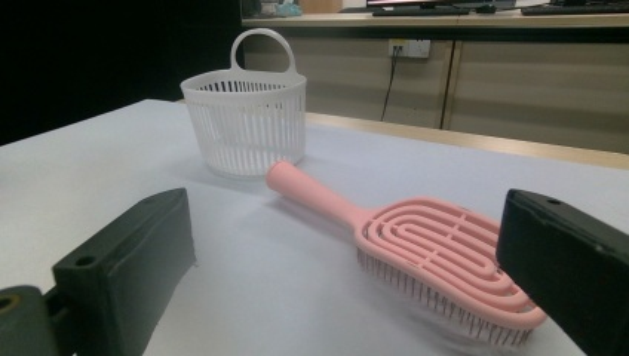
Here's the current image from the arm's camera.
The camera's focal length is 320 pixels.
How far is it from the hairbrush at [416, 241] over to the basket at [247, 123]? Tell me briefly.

Somewhere around 19.4 cm.

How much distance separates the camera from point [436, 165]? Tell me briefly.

Close to 35.2 cm.

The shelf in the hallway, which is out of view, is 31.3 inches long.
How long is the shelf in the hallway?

31.3 inches

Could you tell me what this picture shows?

A pink hairbrush and a white plastic basket sit on a white tabletop, with dark gripper fingers at the left and right edges.

